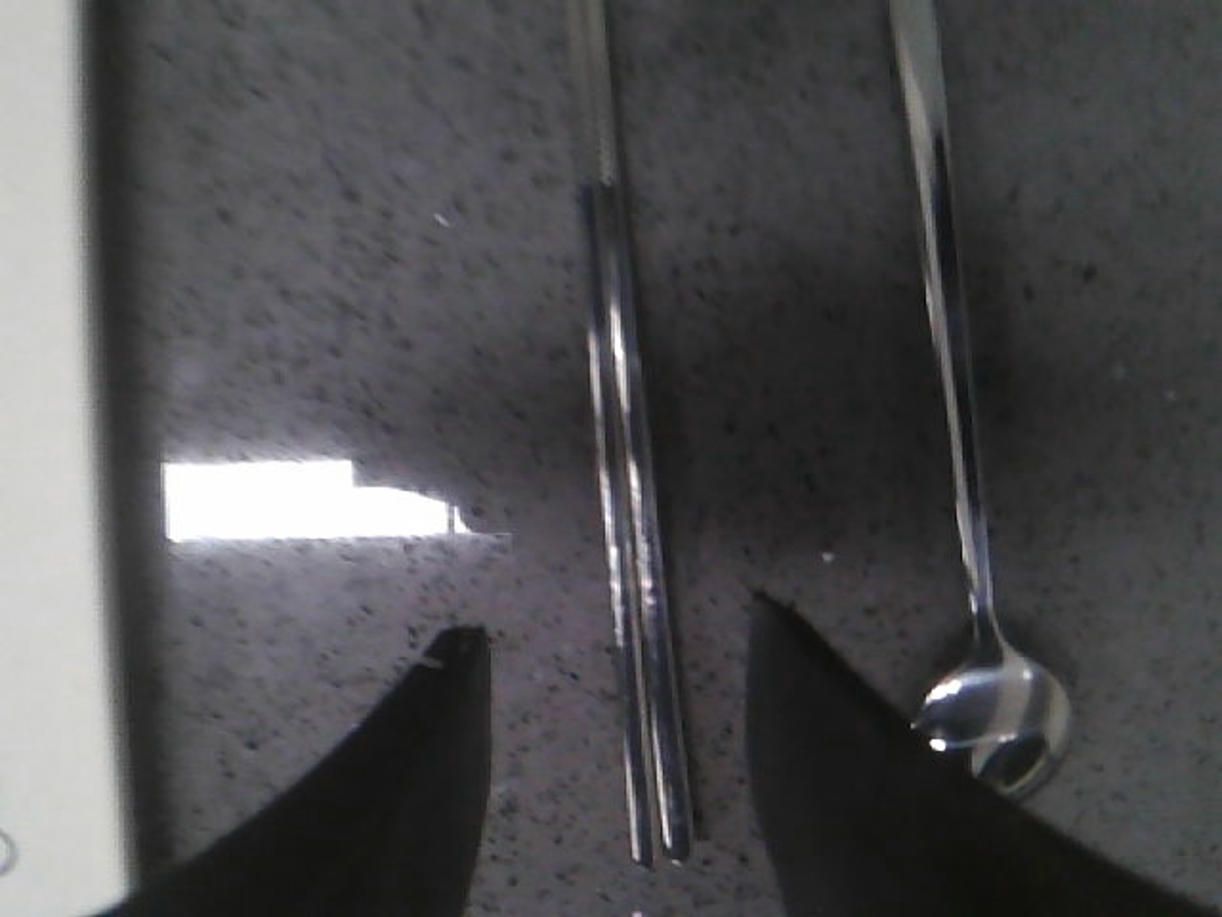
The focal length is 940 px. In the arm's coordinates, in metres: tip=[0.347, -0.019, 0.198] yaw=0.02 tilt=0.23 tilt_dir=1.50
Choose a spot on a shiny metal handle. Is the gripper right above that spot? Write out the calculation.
Shiny metal handle: at (944, 285)
Spot straight below the gripper: (616, 538)
Error right in the image ≈ 0.068 m
Error up in the image ≈ 0.051 m
Image right, in the arm's axes = (cos(yaw), sin(yaw)) = (cos(0.02), sin(0.02)) = (1.000, 0.020)
Image up, in the arm's axes = (-sin(yaw), cos(yaw)) = (-0.020, 1.000)
Move = error right · image right + error up · image up = 0.068 · (1.000, 0.020) + 0.051 · (-0.020, 1.000) = (0.067, 0.052) m
New position = tip + move = (0.347, -0.019) + (0.067, 0.052) = (0.414, 0.033) m
Distance to move = √(0.067² + 0.052²) = 0.085 m
Lined up (within 0.02 m)? 0.085 ≥ 0.02, so no
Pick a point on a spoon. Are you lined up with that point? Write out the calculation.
Spoon: at (995, 715)
Spot straight below the gripper: (616, 538)
Error right in the image ≈ 0.083 m
Error up in the image ≈ -0.044 m
Image right, in the arm's axes = (cos(yaw), sin(yaw)) = (cos(0.02), sin(0.02)) = (1.000, 0.020)
Image up, in the arm's axes = (-sin(yaw), cos(yaw)) = (-0.020, 1.000)
Move = error right · image right + error up · image up = 0.083 · (1.000, 0.020) + (-0.044) · (-0.020, 1.000) = (0.084, -0.042) m
New position = tip + move = (0.347, -0.019) + (0.084, -0.042) = (0.431, -0.061) m
Distance to move = √(0.084² + (-0.042)²) = 0.094 m
Lined up (within 0.02 m)? 0.094 ≥ 0.02, so no
